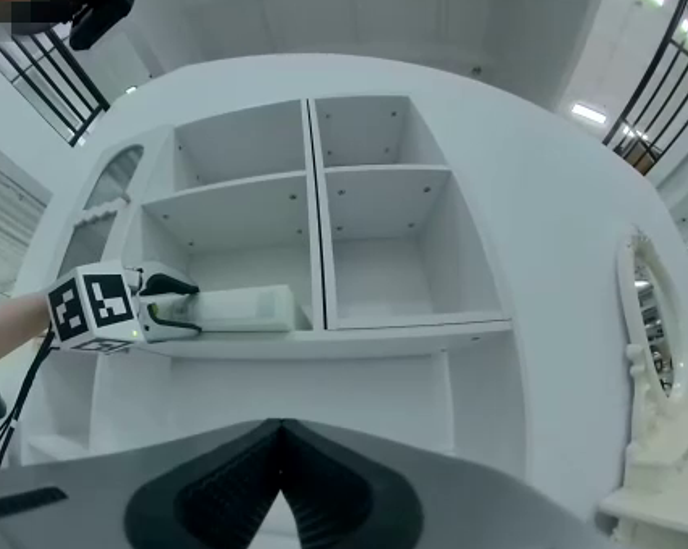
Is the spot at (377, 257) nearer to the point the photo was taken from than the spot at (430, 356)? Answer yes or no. no
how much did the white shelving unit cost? Can't tell from the photo.
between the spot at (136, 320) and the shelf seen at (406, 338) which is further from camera The shelf seen at (406, 338), it's more distant.
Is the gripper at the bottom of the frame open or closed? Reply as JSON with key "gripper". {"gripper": "closed"}
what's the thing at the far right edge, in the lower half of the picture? It's an ornate cream-coloured piece with an oval mirror.
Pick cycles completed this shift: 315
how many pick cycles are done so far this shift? 315 pick cycles
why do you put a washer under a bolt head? It spreads the clamping load and protects the surface underneath.
